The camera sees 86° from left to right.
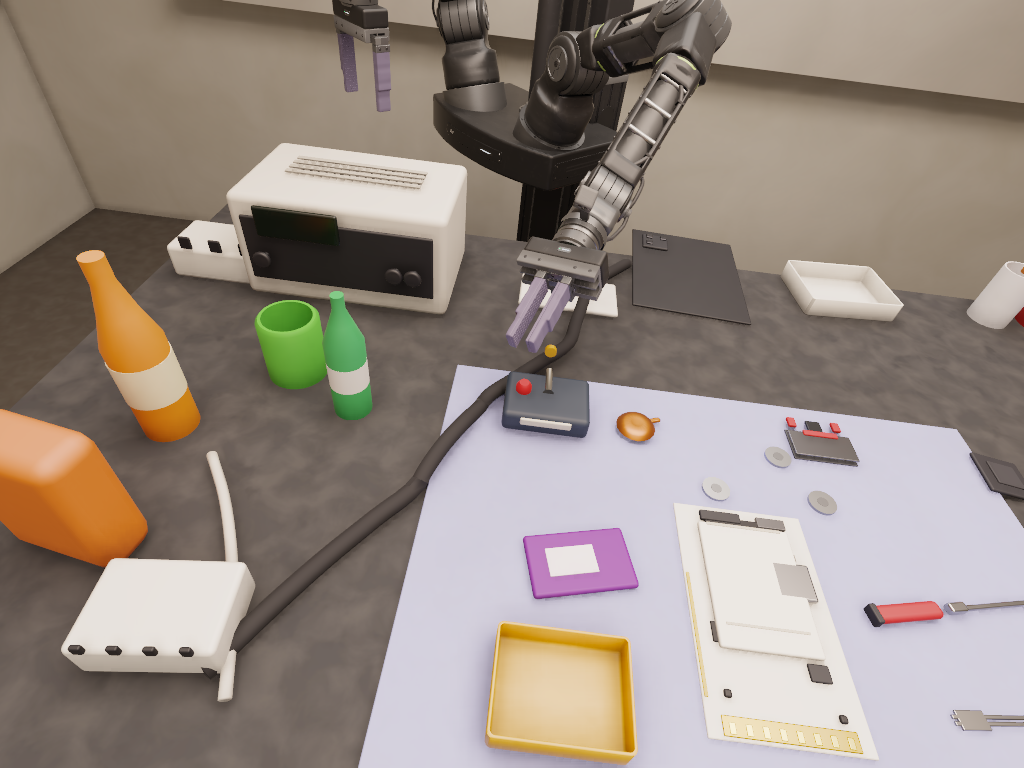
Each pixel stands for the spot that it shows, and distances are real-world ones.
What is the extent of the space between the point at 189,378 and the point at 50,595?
1.053 feet

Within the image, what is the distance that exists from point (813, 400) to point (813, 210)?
66.83 inches

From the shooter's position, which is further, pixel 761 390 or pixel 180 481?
pixel 761 390

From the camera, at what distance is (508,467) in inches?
28.11

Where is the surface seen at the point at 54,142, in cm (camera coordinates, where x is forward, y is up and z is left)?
(225.6, 99.4, 188.3)

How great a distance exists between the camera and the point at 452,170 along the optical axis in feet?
3.128

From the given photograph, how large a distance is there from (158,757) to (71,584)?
212 millimetres

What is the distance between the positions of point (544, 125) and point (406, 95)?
3.738ft

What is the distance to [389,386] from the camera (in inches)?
31.93

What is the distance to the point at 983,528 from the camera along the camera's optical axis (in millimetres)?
714

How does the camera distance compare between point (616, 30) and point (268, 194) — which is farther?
point (616, 30)

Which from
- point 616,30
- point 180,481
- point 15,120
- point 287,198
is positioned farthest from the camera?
point 15,120

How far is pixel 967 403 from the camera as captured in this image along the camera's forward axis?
907 mm

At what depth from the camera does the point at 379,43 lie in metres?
0.921

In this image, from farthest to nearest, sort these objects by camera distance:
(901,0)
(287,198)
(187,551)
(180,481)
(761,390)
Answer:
(901,0) → (761,390) → (287,198) → (180,481) → (187,551)

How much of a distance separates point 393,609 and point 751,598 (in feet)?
1.274

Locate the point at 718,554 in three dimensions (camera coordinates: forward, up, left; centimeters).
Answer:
(63.8, -19.8, -24.0)

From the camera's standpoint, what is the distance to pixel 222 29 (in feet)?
6.450

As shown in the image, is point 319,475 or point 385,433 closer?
point 319,475

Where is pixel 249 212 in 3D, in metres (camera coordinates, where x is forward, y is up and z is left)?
(0.838, 0.262, 0.401)

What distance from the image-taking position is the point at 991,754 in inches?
20.49

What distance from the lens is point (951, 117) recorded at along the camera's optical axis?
194.9 cm

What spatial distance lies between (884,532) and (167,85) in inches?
104.54
